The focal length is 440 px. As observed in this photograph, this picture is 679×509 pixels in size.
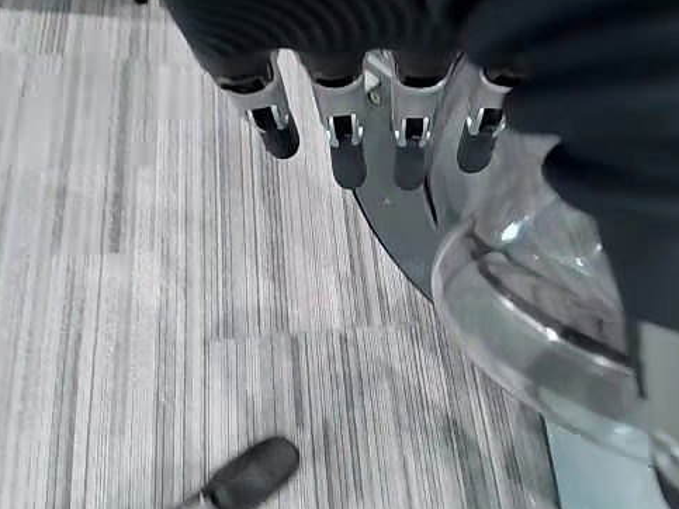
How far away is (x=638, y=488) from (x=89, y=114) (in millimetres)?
785

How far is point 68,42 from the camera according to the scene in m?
0.659

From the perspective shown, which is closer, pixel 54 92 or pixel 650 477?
pixel 650 477

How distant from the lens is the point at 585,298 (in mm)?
212

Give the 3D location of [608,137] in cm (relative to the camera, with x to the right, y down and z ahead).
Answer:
(3.8, -1.7, 5.9)

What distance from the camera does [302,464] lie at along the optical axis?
1.706 ft

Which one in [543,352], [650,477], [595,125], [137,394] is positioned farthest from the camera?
[137,394]

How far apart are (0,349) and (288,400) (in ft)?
1.024

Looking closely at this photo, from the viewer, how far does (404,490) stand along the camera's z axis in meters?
0.527

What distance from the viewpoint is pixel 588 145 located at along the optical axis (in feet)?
0.205

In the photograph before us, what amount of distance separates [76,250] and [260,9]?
0.573 m

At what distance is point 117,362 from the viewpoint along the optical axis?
529mm

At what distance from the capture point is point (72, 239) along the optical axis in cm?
56.6

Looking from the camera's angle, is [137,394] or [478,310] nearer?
[478,310]

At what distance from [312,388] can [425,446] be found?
0.161 metres

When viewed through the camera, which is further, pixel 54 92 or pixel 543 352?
pixel 54 92

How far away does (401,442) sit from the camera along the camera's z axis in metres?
0.543

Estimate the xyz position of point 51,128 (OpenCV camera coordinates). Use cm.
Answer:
(-36.7, -16.2, 61.0)

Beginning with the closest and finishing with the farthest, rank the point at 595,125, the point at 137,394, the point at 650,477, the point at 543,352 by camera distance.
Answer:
the point at 595,125 < the point at 543,352 < the point at 650,477 < the point at 137,394

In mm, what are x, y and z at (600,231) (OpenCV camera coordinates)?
(44, -4, 70)

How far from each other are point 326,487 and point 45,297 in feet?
1.277

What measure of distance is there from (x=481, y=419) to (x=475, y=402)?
0.073 ft

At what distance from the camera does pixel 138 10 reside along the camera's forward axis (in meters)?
0.701
